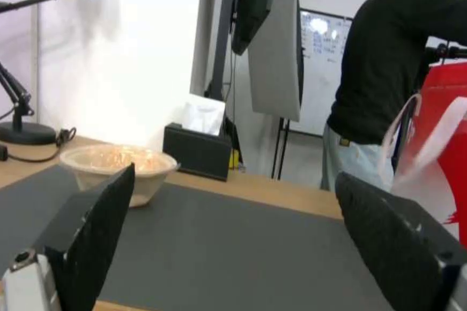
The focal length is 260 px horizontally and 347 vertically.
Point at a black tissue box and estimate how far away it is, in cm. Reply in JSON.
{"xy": [202, 155], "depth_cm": 75.2}
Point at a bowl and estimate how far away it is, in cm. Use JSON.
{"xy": [86, 168], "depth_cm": 40.1}
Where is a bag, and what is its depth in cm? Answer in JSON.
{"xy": [433, 176], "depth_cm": 41.7}
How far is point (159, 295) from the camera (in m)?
0.311
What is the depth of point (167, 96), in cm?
87.7
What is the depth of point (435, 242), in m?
0.078
